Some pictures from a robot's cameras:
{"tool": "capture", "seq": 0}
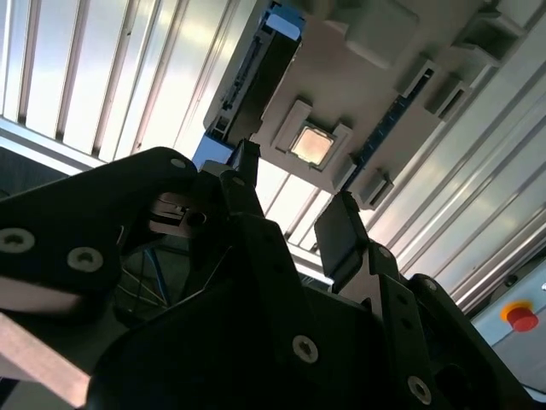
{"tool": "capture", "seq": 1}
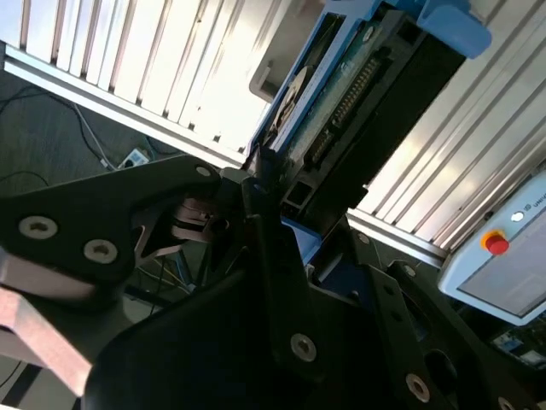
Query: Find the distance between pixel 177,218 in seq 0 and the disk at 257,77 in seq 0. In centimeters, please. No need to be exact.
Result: Around 10 centimeters.
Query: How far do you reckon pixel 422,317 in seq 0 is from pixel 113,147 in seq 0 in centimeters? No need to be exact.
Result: Around 35 centimeters.
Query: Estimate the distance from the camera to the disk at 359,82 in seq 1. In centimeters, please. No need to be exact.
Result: Around 11 centimeters.
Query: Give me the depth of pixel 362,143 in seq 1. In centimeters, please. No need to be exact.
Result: Around 12 centimeters.
